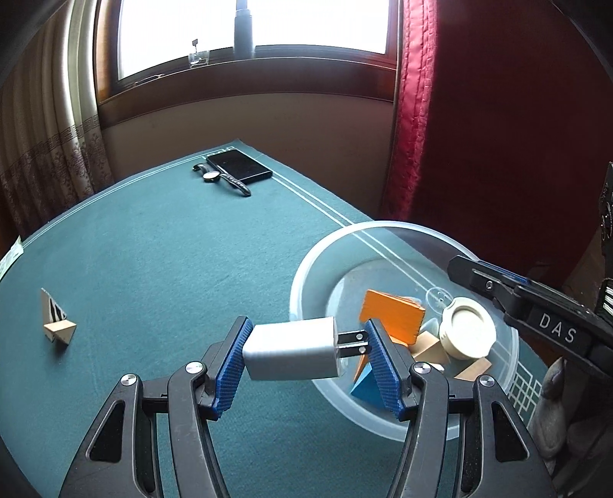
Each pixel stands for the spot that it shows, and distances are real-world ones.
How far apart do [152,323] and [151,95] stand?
740 millimetres

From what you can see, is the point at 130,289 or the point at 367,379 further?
the point at 130,289

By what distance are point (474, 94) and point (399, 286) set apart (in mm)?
455

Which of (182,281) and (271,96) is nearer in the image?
(182,281)

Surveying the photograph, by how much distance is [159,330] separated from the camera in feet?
0.587

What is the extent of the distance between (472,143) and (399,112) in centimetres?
21.1

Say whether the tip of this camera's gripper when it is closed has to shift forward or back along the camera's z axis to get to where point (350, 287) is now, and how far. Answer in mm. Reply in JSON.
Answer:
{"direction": "forward", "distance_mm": 99}

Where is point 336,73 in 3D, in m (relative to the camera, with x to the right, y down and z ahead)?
(0.085, -0.522, 0.508)

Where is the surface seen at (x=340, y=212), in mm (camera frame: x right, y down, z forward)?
(47, -65, 322)

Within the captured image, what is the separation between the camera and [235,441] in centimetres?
12.3

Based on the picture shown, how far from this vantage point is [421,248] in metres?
0.266

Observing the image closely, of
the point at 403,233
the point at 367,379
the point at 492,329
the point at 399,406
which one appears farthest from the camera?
the point at 403,233

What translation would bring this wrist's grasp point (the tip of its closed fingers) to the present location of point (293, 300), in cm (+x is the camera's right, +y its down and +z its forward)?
(-1.0, -0.3, 4.6)

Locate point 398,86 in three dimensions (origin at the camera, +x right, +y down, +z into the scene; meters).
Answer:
(0.240, -0.451, 0.458)

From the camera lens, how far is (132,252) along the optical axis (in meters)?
0.246

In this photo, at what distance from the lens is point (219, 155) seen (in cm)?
44.2

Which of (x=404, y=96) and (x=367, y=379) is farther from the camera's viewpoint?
(x=404, y=96)

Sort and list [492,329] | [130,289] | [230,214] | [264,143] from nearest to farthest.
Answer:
[492,329] < [130,289] < [230,214] < [264,143]

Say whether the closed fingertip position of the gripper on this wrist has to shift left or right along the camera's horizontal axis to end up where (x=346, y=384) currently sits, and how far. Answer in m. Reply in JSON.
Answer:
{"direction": "right", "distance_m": 0.030}

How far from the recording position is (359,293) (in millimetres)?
224

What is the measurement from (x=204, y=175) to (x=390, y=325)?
38.5 centimetres

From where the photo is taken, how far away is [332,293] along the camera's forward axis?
0.728 ft

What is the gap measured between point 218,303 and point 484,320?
259mm

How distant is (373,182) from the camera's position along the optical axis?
29.48 inches

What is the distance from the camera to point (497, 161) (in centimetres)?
37.7

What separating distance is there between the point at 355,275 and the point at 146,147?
808 mm

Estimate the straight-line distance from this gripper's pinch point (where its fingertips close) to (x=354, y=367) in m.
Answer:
0.076
